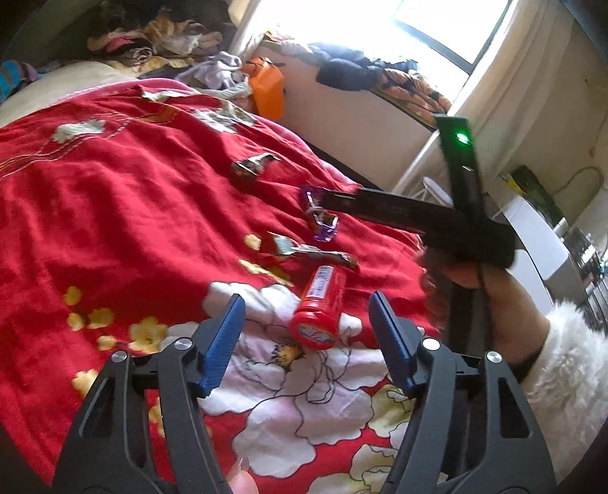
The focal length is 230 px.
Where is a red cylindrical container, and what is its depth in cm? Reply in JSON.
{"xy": [315, 321], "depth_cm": 13.9}
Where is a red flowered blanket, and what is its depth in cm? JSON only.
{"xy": [129, 228], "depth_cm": 14.2}
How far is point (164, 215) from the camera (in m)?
0.18
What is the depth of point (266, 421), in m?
0.11
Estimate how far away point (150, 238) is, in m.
0.15
